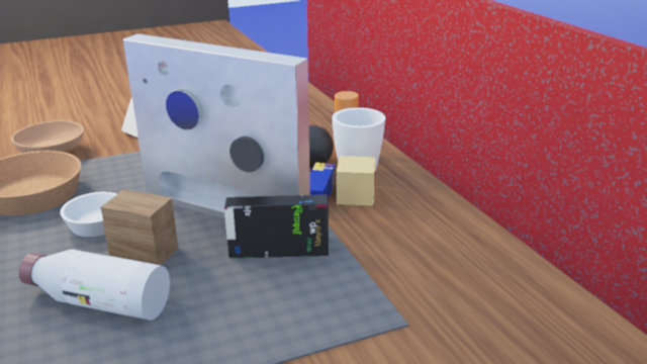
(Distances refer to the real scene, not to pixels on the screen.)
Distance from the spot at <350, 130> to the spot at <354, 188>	2.9 inches
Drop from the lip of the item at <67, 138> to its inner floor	0.9 inches
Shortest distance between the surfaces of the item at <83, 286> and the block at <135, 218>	1.6 inches
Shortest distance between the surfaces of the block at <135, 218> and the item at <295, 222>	2.2 inches
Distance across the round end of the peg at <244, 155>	1.5 inches
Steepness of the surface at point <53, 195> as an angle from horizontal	71 degrees
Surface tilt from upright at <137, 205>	90 degrees
